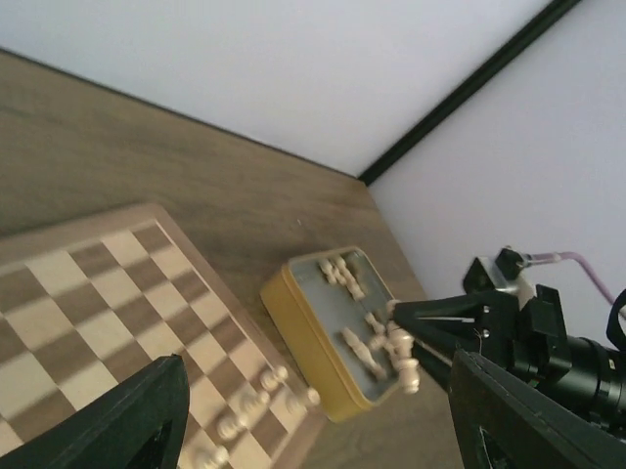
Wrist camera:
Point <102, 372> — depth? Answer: 26.9cm
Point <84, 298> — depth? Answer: 29.3cm
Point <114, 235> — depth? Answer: 34.4cm
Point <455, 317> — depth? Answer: 28.2cm
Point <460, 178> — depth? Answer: 82.1cm
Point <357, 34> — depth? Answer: 61.7cm
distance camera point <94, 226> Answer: 33.6cm
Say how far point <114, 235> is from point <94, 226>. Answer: 1.8cm
